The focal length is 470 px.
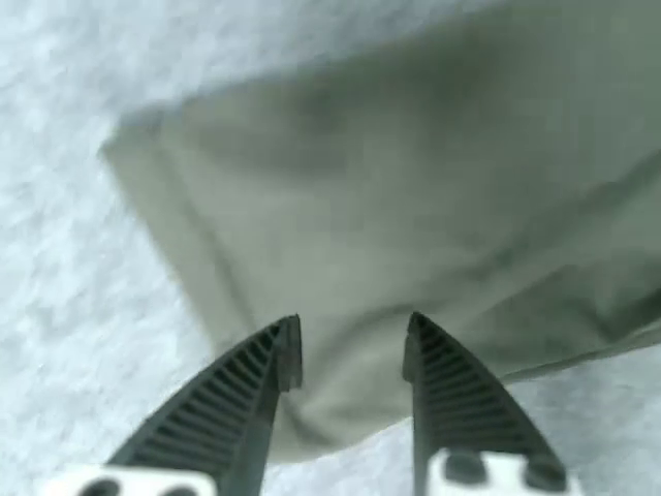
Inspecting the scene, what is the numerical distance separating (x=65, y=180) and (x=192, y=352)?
0.283 feet

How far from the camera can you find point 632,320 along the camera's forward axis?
19.8cm

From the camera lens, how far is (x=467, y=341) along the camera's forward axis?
20.1cm

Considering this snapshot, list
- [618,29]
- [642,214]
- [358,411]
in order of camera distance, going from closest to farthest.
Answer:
[618,29] → [642,214] → [358,411]

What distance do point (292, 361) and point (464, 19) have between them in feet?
0.421

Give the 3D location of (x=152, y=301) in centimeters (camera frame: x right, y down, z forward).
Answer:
(-7.4, 2.2, 19.5)

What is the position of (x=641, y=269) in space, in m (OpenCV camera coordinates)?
(0.127, 0.008, 0.190)

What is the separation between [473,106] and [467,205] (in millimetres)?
37

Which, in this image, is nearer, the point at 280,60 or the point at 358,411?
the point at 280,60

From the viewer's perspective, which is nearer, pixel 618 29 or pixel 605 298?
pixel 618 29

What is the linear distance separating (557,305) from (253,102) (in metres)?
0.147

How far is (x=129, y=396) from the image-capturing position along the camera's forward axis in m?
0.210

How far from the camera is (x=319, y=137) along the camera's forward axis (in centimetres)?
17.4

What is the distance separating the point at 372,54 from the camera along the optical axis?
16.5cm

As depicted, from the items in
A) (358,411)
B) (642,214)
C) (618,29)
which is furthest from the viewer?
(358,411)

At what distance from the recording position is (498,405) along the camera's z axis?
91 mm

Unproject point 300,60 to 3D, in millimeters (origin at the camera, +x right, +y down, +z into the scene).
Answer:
(-10, -67, 166)

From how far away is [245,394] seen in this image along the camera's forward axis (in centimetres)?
9.8

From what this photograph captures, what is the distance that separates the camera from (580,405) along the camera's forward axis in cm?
21.2

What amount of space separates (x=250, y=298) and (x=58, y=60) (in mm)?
112

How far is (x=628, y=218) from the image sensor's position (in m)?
0.183

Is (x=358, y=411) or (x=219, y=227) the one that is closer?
(x=219, y=227)

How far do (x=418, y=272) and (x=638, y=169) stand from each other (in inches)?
3.58
